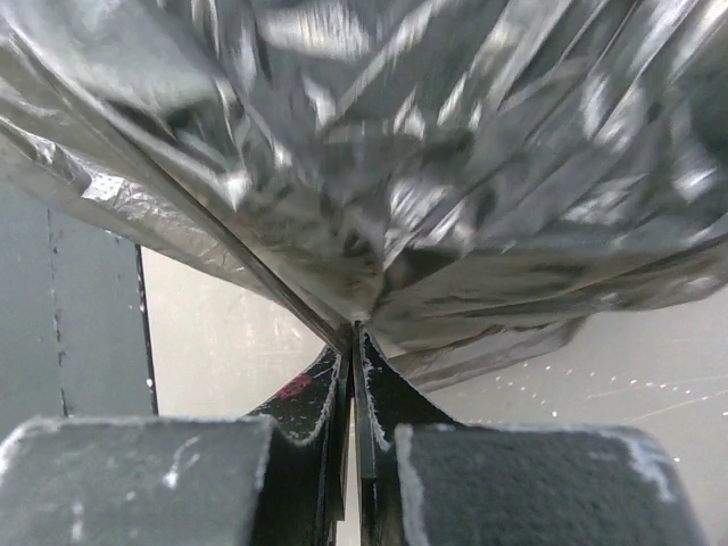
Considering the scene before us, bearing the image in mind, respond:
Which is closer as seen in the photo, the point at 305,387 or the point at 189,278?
the point at 305,387

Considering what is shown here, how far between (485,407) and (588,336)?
88 mm

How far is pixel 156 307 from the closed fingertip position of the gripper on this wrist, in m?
0.23

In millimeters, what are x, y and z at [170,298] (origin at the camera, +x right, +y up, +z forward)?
(-140, -16, 322)

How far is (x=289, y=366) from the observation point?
1.023ft

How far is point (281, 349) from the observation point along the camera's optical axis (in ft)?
1.03

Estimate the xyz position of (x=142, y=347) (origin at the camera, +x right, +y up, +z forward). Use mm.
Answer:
(-158, -50, 316)

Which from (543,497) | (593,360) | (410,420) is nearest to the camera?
(543,497)

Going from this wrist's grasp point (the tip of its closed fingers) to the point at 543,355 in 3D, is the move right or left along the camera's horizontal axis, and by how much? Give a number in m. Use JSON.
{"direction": "right", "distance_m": 0.128}

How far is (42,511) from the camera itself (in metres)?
0.03

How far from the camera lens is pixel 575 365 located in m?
0.31

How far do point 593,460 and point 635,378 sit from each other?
32.5 centimetres

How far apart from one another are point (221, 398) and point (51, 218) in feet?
0.61

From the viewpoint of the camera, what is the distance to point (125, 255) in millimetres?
326

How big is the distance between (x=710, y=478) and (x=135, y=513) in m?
0.38

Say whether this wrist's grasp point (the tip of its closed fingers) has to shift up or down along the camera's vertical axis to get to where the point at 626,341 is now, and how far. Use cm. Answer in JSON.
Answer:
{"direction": "down", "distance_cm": 2.5}

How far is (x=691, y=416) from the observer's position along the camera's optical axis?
29.8 centimetres

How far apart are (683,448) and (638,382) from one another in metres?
0.05

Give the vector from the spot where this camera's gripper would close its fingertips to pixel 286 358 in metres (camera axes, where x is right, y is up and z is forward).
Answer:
(-0.051, -0.037, 0.164)

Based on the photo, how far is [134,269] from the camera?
1.064 ft

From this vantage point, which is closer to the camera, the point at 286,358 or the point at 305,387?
the point at 305,387

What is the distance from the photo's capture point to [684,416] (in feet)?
0.98

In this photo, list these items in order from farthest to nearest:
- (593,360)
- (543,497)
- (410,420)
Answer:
(593,360) → (410,420) → (543,497)

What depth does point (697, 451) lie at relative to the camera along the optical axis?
29.5 centimetres

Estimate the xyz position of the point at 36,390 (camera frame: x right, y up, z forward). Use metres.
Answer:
(-0.229, -0.080, 0.309)

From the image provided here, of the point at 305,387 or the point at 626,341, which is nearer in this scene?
the point at 305,387

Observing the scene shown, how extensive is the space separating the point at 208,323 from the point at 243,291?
1.32 inches
